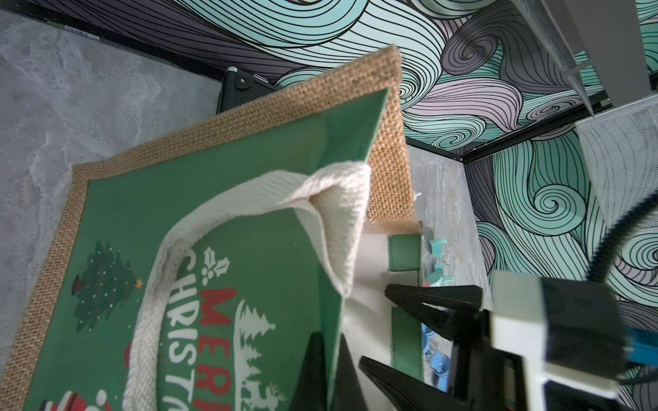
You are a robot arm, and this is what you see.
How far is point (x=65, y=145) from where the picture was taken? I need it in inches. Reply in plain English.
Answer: Somewhere near 10.5 inches.
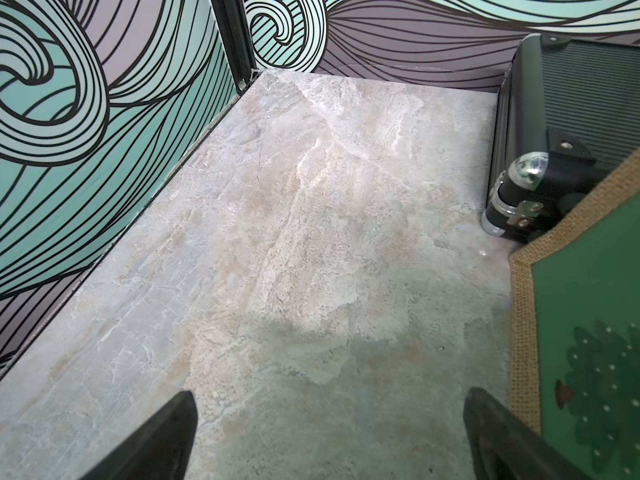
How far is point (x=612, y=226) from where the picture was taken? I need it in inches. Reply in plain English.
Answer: Somewhere near 4.9 inches.
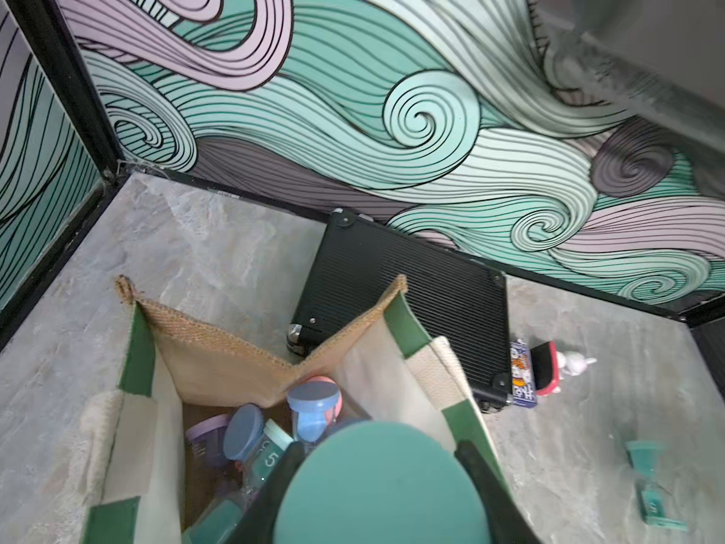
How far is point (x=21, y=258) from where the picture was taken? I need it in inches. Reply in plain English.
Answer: Somewhere near 15.8 inches.
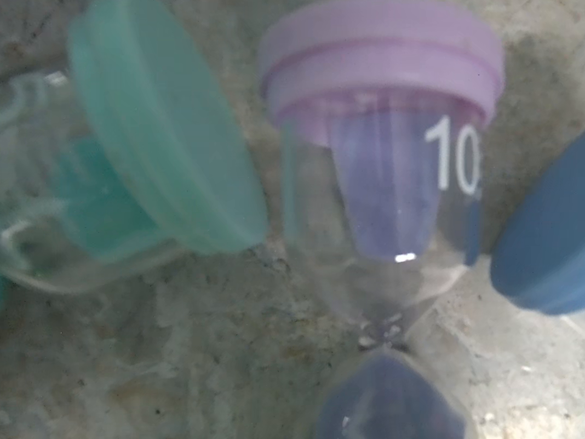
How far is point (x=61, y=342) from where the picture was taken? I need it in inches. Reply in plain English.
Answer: Somewhere near 4.4 inches.
